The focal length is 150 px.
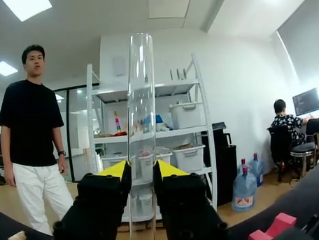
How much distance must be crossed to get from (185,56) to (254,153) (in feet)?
5.60

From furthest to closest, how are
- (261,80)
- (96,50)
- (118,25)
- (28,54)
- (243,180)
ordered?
(96,50)
(261,80)
(118,25)
(243,180)
(28,54)

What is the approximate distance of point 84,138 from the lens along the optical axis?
2987mm

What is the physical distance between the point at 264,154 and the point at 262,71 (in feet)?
4.49

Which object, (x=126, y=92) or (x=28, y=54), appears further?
(x=126, y=92)

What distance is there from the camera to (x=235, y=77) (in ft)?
6.47

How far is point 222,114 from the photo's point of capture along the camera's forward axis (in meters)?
1.91

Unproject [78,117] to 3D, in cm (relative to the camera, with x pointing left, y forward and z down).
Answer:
(182.8, 301.2, -3.0)

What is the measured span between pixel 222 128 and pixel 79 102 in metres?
2.96

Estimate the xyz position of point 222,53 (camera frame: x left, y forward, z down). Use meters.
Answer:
(-1.008, 2.014, -1.012)

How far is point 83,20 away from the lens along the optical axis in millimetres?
1505

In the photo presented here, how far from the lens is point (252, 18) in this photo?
5.137ft

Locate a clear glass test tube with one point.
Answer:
[140,106]

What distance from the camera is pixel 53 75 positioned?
9.296 feet

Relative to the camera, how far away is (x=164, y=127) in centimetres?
142.6

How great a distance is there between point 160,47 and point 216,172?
178.0 cm

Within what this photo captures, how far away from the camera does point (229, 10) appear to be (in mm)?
1502

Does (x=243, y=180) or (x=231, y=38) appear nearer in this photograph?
(x=243, y=180)
